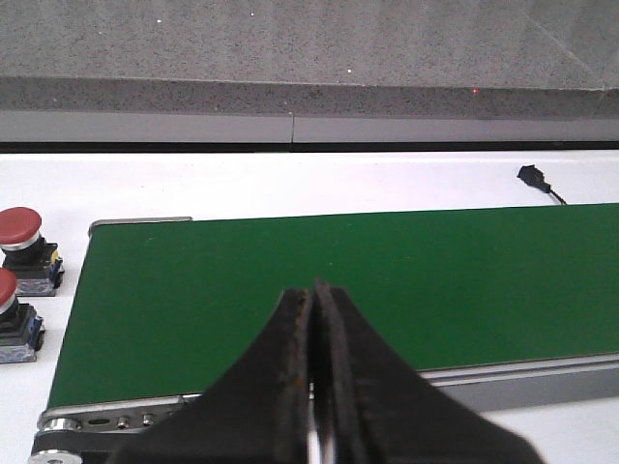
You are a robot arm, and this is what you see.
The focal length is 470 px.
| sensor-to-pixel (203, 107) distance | 20.8 in |
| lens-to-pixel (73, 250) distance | 17.4 in |
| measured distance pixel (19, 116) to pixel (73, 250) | 7.2 in |
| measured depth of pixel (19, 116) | 20.3 in |
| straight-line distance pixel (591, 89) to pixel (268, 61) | 15.2 in |
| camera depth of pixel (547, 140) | 25.1 in |
